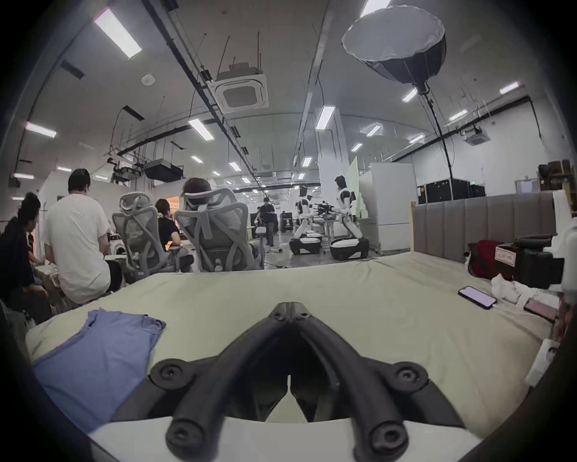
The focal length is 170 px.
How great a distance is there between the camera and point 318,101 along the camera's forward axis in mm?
4693

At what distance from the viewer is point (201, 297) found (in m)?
0.65

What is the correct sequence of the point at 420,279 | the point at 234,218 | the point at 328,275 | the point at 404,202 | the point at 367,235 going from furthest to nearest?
1. the point at 367,235
2. the point at 404,202
3. the point at 234,218
4. the point at 328,275
5. the point at 420,279

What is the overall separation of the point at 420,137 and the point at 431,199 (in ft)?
16.26

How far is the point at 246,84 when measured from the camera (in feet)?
7.18

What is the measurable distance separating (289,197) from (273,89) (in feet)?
13.87

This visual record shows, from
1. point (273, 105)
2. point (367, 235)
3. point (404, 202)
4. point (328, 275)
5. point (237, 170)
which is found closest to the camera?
point (328, 275)

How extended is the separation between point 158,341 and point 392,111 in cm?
813.1

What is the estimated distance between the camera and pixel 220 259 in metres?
1.13

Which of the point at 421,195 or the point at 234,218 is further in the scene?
the point at 421,195

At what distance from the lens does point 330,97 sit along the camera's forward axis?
4554mm

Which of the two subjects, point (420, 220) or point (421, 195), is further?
point (421, 195)

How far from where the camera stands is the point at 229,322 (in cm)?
46.9

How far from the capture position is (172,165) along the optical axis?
5.40 meters

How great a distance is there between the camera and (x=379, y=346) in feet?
0.98

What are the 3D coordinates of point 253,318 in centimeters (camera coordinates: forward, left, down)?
(49.4, 11.2, 27.6)

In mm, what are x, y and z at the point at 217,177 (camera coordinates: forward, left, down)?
(7164, 3292, -2488)

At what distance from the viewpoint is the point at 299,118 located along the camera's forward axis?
18.843 feet

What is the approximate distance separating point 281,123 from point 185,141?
13.113 feet

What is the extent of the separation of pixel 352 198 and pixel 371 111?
5111 millimetres

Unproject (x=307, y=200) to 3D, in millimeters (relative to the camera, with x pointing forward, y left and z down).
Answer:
(3807, -425, -696)

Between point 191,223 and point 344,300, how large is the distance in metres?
0.98
